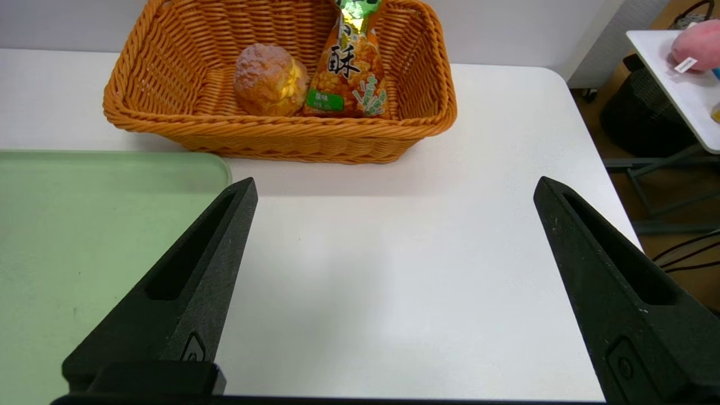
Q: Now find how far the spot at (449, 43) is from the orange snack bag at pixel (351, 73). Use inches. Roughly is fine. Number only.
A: 7
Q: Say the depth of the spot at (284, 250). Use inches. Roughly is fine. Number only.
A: 13
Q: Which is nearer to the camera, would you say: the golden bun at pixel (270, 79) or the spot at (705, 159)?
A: golden bun at pixel (270, 79)
